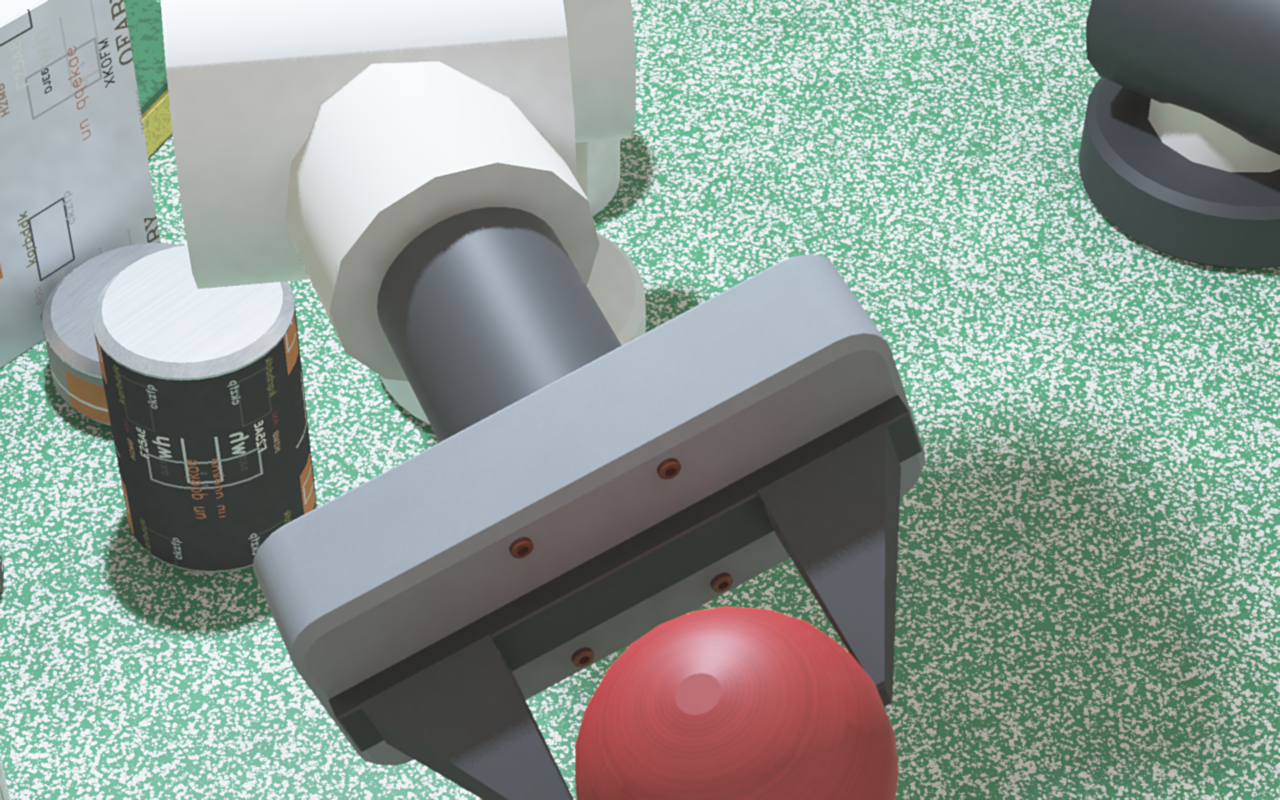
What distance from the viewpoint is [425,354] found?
1.930 ft

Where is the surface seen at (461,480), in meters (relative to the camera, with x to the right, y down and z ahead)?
(-0.037, 0.016, 0.547)

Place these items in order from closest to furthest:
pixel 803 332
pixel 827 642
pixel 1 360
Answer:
pixel 827 642, pixel 803 332, pixel 1 360

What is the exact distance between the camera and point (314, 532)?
55.0cm

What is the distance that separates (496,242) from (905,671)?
446 mm

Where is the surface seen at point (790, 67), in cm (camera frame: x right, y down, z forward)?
(7.2, -15.9, 127.6)

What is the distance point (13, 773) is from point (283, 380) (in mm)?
172

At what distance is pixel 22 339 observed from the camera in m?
1.120

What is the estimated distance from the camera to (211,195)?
0.627 m

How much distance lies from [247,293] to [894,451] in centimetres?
47.3

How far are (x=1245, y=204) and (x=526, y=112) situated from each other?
0.593 metres

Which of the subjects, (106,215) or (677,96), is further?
(677,96)

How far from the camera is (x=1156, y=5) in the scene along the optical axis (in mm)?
1124

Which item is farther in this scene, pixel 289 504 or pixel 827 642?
pixel 289 504

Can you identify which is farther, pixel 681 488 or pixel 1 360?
pixel 1 360

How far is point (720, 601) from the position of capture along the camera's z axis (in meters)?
1.025

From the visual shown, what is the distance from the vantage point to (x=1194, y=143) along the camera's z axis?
3.812 ft

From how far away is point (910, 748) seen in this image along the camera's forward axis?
972 millimetres

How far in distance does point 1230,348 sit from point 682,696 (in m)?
0.685

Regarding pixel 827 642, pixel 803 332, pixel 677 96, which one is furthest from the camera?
pixel 677 96

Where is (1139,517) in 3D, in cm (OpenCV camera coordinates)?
(19.8, 4.7, 105.8)

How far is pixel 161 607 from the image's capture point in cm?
102.1

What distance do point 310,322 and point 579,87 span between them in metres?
0.213
